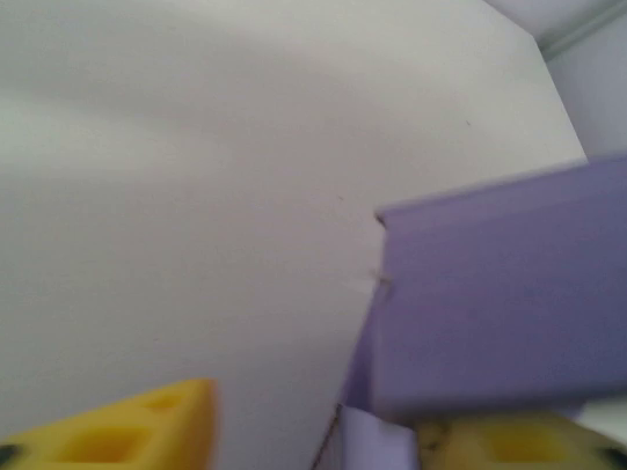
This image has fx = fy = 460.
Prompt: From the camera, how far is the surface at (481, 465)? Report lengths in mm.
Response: 69mm

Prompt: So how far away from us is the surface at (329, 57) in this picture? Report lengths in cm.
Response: 32.3cm

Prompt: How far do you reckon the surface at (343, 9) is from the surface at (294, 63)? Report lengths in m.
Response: 0.103m

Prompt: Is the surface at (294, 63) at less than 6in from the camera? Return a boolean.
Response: false

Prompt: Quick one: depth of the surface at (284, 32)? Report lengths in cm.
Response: 29.7cm

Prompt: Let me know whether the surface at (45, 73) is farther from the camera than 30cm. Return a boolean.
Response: false

